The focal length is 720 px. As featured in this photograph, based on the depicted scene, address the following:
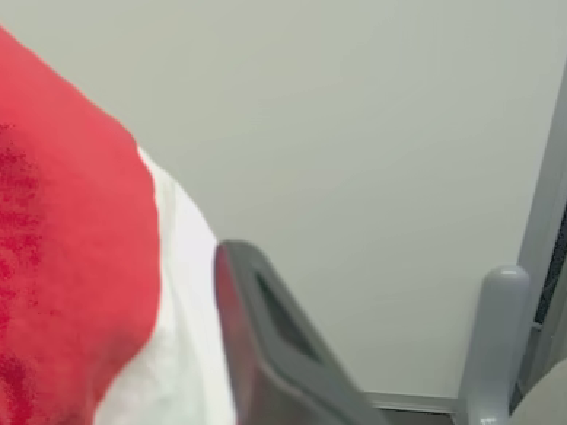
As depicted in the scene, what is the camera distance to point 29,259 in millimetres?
110

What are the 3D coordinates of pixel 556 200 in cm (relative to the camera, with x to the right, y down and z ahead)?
(23.4, -1.1, 72.2)

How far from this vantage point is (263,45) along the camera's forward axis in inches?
25.06

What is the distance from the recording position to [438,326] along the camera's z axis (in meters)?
0.775

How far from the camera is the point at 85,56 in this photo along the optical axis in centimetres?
62.7

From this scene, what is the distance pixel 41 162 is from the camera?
0.375 feet

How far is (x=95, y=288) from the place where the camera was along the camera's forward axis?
110mm

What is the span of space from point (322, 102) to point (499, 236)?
0.211 m

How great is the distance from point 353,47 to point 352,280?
231mm

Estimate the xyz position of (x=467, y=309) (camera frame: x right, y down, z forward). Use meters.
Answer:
(0.172, 0.095, 0.769)

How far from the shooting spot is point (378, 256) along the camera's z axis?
73.6 centimetres

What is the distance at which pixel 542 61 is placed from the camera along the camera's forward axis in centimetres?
66.2

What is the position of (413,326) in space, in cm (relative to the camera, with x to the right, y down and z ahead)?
(12.3, 11.5, 77.4)

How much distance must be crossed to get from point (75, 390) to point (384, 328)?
68.7 cm

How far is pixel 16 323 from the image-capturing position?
0.351 ft

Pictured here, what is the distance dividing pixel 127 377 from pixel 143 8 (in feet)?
1.806

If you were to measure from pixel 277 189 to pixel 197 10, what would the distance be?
184 millimetres

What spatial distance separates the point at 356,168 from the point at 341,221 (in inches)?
2.19
